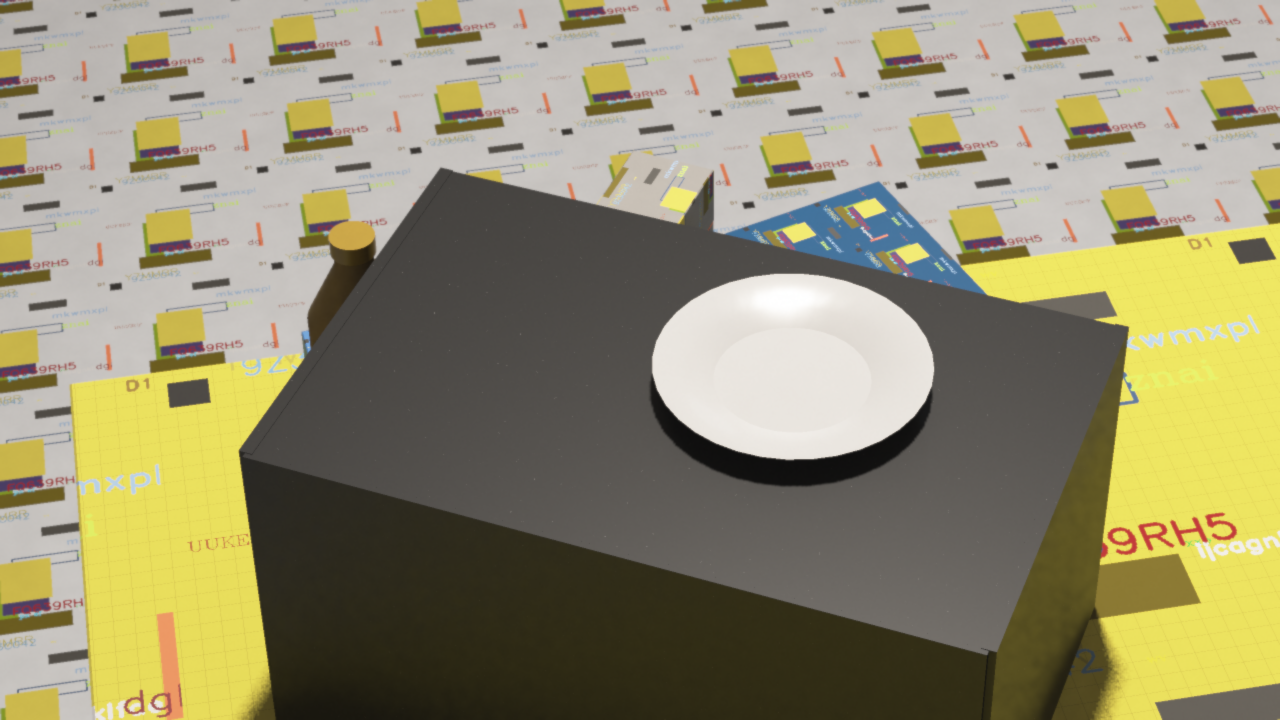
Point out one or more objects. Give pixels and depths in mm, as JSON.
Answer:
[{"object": "plate", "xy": [793, 366], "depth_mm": 1785}]

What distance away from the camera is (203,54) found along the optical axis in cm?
368.4

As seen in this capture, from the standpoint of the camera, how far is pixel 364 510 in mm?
1728

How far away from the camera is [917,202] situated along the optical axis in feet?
11.301

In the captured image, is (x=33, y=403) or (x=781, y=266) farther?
(x=33, y=403)

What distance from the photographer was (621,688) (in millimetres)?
1743

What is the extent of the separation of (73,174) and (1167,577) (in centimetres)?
185.8

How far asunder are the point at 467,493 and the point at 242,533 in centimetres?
36.8

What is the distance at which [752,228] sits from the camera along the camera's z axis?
6.972 ft

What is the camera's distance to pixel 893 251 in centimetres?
210.3

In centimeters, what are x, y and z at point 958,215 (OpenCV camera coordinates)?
(36.4, -16.5, 342.5)

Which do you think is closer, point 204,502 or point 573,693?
point 573,693

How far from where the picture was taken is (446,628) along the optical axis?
176.8 centimetres

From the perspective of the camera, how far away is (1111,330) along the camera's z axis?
1812mm

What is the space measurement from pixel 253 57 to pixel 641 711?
2068 millimetres

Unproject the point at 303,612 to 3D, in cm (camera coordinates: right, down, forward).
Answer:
(-20.3, 15.3, 180.9)

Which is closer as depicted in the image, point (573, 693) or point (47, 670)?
point (573, 693)

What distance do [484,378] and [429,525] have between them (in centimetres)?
11.4
